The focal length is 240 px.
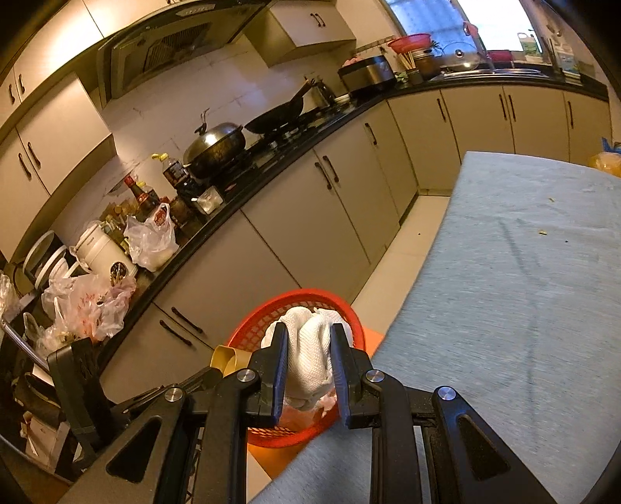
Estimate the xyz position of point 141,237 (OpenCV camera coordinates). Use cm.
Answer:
(-48.2, -8.6, 56.7)

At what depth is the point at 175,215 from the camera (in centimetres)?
81.7

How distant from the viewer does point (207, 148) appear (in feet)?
2.514

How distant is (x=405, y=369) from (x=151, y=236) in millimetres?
665

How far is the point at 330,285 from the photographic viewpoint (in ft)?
3.390

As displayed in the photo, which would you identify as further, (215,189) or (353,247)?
(353,247)

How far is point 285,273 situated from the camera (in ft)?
2.816

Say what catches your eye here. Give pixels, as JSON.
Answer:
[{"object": "grey tabletop", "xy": [524, 271]}]

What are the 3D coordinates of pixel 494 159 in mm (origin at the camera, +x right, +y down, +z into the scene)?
(352, -202, 303)

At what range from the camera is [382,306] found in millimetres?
1093

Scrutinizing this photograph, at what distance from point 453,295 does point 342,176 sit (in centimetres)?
86.7

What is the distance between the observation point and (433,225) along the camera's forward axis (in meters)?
1.269

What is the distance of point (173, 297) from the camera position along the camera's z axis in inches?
23.75

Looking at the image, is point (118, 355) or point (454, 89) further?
point (454, 89)

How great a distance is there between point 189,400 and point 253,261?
709 mm

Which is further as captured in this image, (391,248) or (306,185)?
(391,248)

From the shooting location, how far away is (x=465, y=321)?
0.179 metres

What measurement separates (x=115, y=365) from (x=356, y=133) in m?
1.315
